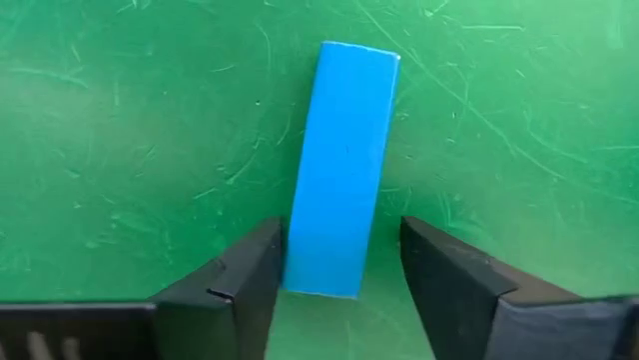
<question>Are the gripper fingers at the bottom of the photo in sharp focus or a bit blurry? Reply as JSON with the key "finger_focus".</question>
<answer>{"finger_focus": "a bit blurry"}</answer>
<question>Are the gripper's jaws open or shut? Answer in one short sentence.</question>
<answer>The gripper's jaws are open.</answer>
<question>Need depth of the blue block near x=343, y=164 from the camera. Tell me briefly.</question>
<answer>9.6 centimetres.</answer>
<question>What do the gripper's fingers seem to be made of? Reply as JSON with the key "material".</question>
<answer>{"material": "dark plastic or rubber"}</answer>
